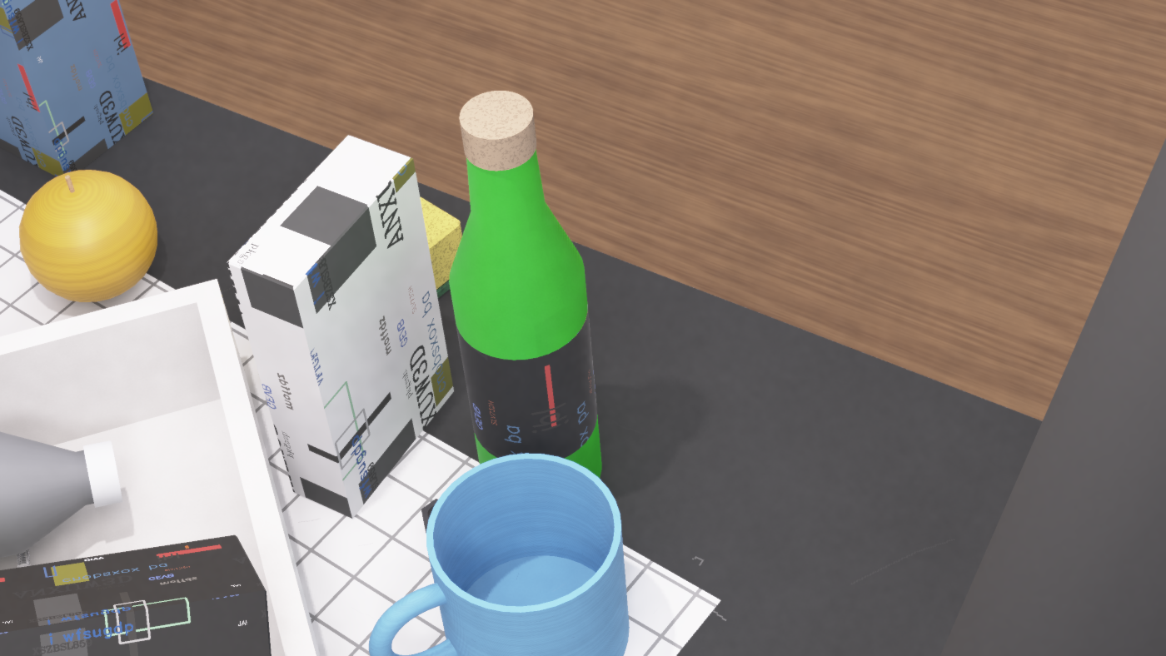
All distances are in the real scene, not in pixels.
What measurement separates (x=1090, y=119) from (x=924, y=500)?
1.270m

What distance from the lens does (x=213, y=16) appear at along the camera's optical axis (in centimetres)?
228.4

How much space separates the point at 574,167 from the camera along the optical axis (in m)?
2.057

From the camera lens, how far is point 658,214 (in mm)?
1999

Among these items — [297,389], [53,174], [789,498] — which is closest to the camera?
[297,389]

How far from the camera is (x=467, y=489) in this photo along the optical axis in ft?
2.709

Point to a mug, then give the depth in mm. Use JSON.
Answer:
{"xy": [521, 559], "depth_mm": 879}

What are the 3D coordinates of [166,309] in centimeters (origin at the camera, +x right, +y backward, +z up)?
(-20.4, -90.7, 0.9)

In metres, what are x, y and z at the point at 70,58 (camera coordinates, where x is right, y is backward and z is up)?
(-0.289, -1.048, 0.152)

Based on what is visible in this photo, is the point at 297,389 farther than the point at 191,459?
No

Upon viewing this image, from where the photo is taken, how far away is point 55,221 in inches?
38.28

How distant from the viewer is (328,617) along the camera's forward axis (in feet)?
2.851

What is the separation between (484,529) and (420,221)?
146 mm

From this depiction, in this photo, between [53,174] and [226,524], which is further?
[53,174]

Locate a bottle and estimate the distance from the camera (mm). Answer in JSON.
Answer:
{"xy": [520, 298], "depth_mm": 794}

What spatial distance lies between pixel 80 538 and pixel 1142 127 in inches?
57.58

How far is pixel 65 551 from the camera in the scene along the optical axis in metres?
0.901

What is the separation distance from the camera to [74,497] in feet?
2.853

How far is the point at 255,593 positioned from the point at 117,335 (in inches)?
9.42
